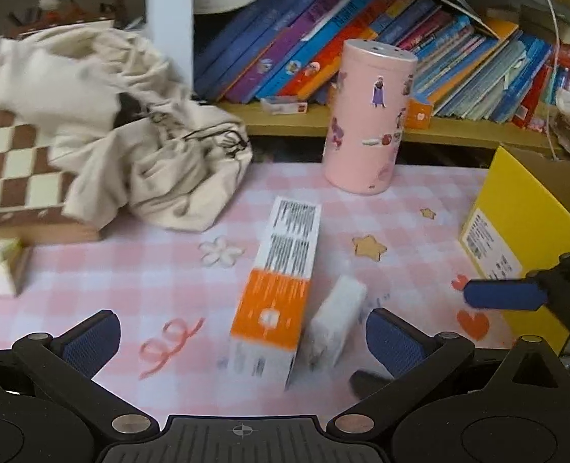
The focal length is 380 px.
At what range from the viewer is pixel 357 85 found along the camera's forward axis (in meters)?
0.364

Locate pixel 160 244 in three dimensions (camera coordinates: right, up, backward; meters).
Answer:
(-0.112, -0.012, -0.333)

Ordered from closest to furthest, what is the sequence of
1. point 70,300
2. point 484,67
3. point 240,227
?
point 70,300
point 240,227
point 484,67

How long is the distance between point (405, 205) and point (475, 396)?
0.387 metres

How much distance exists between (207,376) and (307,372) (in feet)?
0.226

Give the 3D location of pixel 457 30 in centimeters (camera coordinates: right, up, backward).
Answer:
(27.3, 30.2, -48.3)

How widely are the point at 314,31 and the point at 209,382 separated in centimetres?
43.5

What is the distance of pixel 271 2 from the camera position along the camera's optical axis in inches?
16.70

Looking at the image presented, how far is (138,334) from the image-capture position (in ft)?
0.845

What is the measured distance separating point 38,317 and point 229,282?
0.161m

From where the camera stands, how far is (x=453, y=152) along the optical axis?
0.566m

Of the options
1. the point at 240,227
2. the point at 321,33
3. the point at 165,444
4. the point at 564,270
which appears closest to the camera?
the point at 165,444

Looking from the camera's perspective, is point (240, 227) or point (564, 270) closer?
point (564, 270)

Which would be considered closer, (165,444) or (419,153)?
(165,444)

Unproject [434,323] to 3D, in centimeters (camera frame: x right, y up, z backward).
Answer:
(12.9, -7.8, -30.3)

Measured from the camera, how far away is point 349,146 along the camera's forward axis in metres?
0.405

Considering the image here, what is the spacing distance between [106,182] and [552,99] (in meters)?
0.813

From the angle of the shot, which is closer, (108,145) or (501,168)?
(108,145)

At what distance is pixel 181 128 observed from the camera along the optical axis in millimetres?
367

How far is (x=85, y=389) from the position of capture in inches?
2.58

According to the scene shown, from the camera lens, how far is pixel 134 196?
32.9cm

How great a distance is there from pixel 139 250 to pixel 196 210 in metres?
0.070

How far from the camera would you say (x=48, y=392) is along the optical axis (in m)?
0.064
